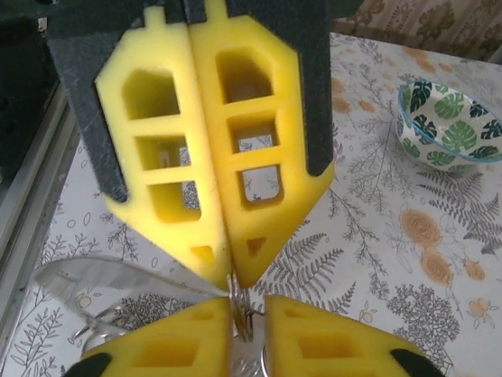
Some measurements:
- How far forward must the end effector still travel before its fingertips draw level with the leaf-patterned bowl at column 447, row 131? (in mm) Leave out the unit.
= 327
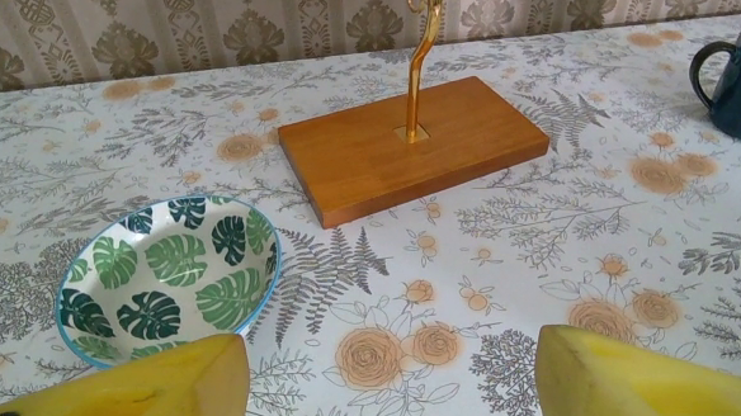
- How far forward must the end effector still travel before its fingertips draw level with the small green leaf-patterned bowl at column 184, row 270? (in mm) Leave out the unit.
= 200
